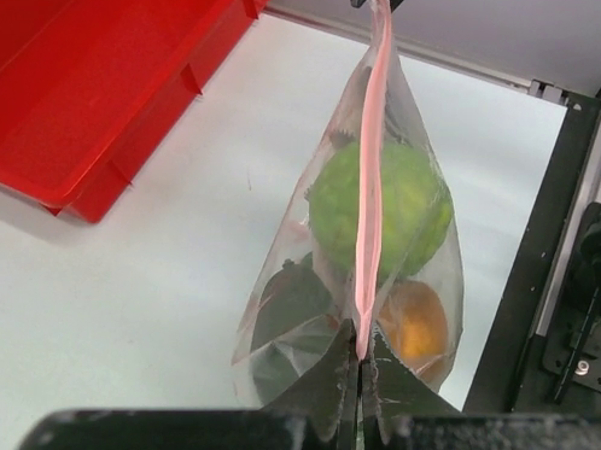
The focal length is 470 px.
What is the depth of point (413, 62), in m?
0.614
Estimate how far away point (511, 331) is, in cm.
47.7
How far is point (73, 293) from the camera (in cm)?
48.9
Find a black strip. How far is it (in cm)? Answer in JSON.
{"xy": [491, 391], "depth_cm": 45.1}
